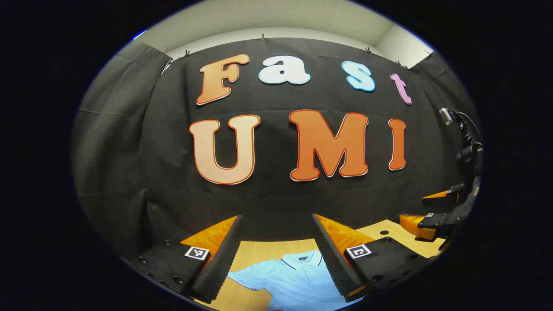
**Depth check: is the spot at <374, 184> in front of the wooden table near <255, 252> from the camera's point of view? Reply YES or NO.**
NO

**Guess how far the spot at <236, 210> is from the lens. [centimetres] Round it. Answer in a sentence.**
The spot at <236, 210> has a depth from the camera of 59 cm.

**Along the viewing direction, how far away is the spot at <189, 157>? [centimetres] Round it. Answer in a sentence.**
The estimated depth of the spot at <189, 157> from the camera is 58 cm.

